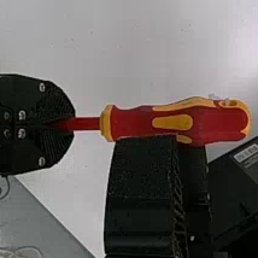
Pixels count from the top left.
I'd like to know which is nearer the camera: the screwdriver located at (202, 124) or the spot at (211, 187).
The screwdriver located at (202, 124), I think.

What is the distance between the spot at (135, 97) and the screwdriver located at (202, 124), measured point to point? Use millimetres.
About 189 millimetres.

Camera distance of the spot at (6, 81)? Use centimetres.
13.3 centimetres or so.

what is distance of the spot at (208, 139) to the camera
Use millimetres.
Somewhere near 176 millimetres.

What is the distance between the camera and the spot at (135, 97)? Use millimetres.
353 millimetres or so.

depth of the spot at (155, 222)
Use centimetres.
About 9.0 centimetres from the camera.

